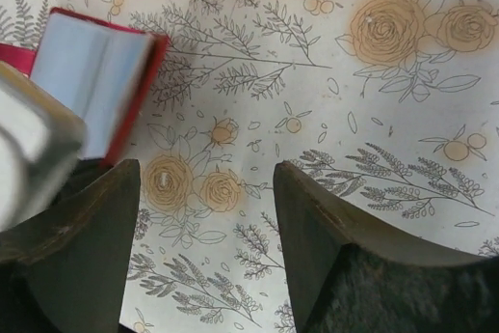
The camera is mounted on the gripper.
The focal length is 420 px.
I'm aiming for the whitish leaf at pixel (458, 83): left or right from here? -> right
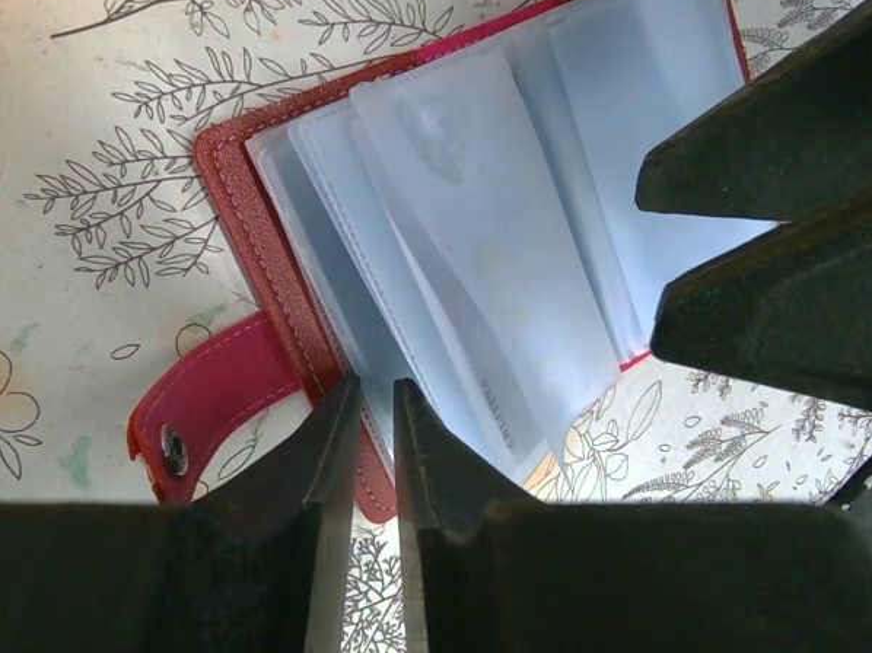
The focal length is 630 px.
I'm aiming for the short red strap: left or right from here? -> left
